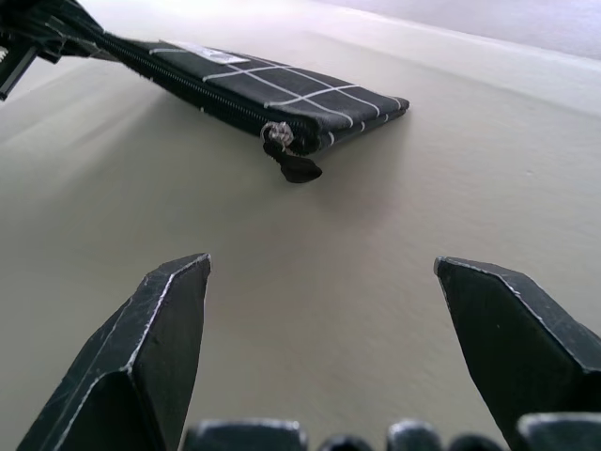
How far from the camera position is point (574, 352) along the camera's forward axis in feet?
0.189

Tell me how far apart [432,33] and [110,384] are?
33.0cm

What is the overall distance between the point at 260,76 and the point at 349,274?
0.394 feet

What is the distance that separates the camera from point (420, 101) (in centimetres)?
24.3

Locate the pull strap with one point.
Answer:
(300,166)

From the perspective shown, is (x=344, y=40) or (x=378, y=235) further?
(x=344, y=40)

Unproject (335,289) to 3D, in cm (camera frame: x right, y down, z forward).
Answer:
(1.8, 2.9, 16.5)

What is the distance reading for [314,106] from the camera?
17.7 cm

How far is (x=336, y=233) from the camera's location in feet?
0.611

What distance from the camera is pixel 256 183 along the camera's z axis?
0.218m

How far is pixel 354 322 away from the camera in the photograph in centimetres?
15.2

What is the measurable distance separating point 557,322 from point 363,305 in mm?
97

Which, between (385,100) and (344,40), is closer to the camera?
(385,100)

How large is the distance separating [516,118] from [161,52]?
21.1 centimetres

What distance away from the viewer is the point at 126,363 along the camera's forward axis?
0.184ft

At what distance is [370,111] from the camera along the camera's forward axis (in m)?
0.194

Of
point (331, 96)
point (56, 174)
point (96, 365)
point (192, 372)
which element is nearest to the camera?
point (96, 365)

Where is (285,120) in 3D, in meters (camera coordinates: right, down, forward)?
(-0.004, -0.044, 0.156)
